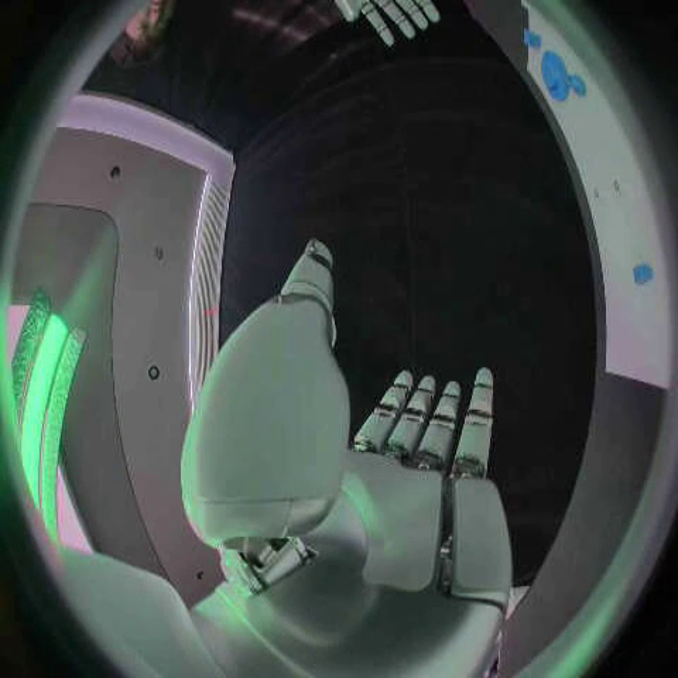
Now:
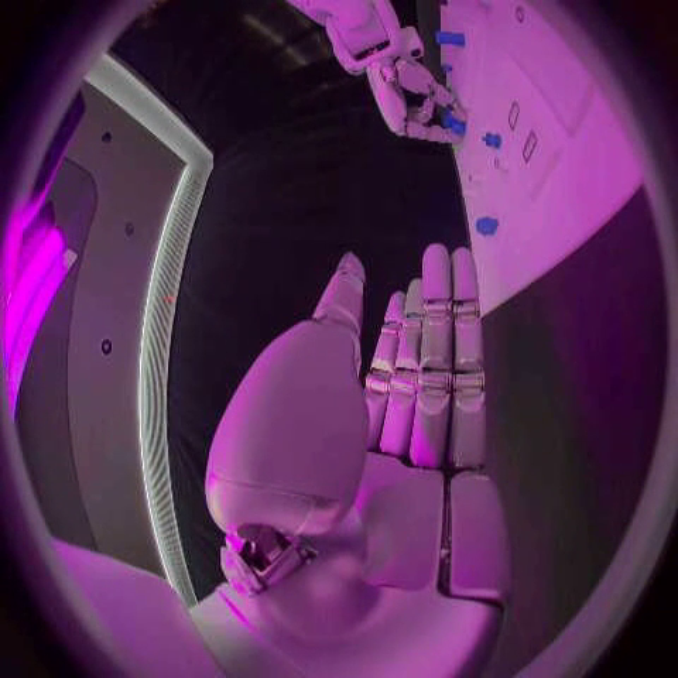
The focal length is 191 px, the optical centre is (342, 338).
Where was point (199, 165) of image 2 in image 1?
[221, 170]
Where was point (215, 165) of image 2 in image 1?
[237, 166]
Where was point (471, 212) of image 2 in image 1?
[592, 199]
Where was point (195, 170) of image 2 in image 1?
[217, 175]
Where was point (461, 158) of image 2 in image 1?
[567, 117]
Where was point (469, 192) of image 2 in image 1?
[589, 171]
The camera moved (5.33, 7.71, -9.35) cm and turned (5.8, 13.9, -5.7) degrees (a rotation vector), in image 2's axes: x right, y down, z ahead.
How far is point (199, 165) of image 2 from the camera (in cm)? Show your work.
In image 1: (221, 170)
Lens distortion: too large to triangulate
Estimated depth ≈ 128.9 cm
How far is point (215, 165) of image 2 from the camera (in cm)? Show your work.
In image 1: (237, 166)
Lens distortion: too large to triangulate
Estimated depth ≈ 143.0 cm
